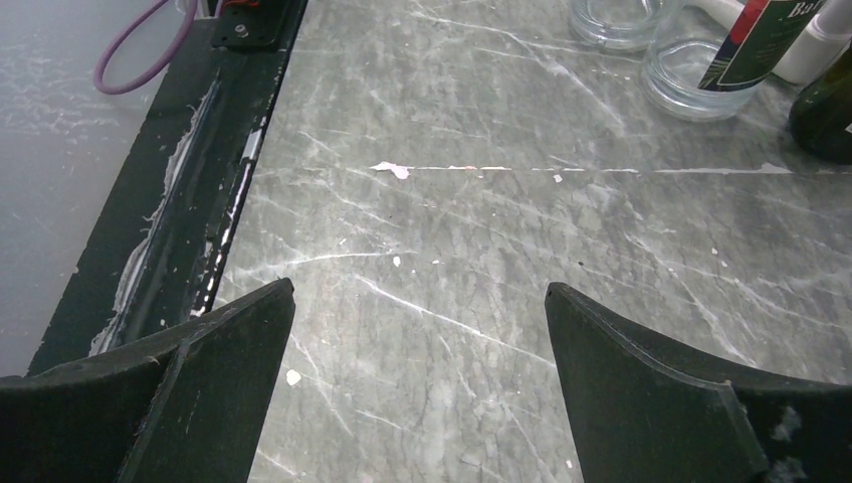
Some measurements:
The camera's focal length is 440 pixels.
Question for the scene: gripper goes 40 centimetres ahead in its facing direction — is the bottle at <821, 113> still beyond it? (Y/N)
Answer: N
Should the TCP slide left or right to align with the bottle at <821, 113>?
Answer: Right
